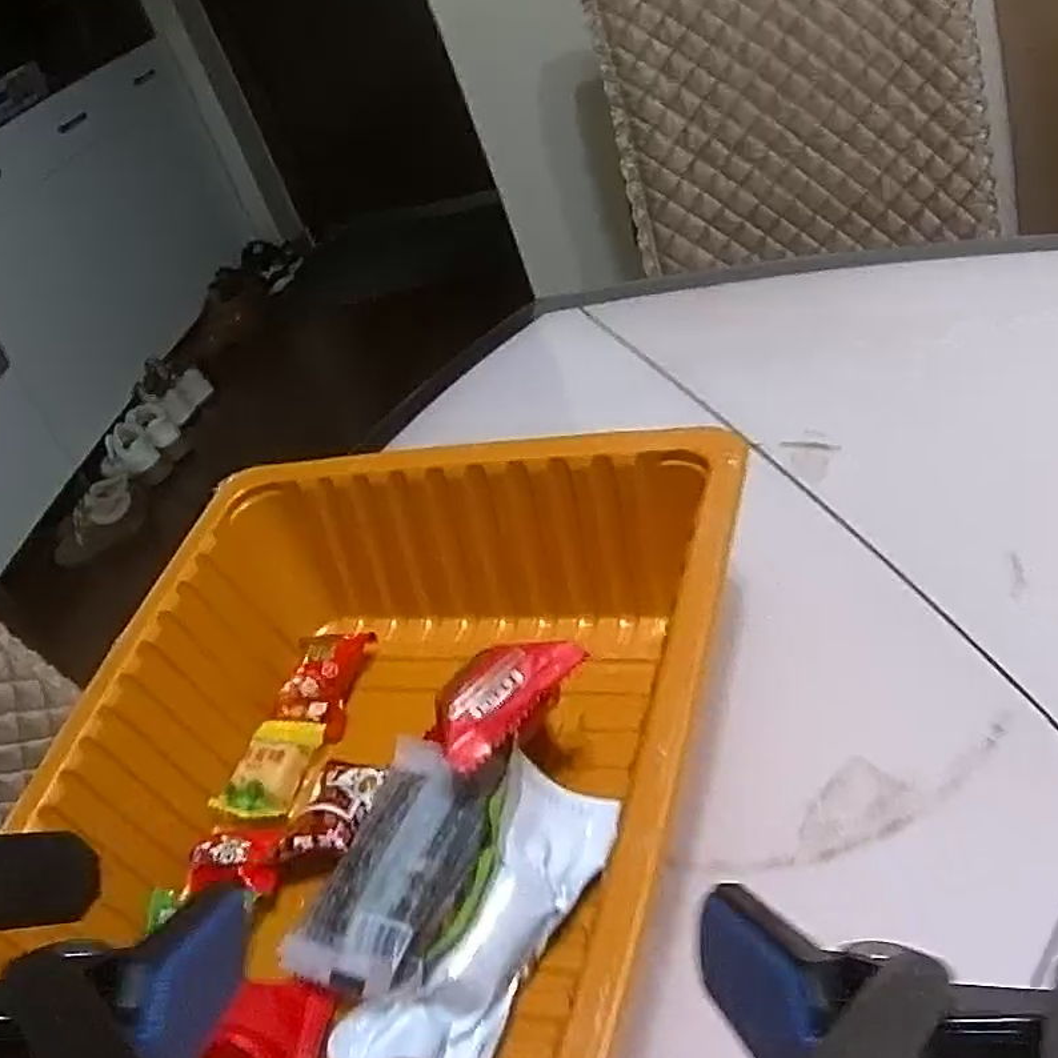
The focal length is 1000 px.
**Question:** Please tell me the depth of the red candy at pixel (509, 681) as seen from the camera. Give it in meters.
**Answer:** Looks like 0.298 m.

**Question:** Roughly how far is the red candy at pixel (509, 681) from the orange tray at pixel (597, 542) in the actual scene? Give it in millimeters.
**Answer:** ~80 mm

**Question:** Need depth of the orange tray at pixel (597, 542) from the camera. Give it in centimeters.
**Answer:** That's 35.3 cm.

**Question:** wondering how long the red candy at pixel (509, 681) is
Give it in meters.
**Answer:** close to 0.047 m

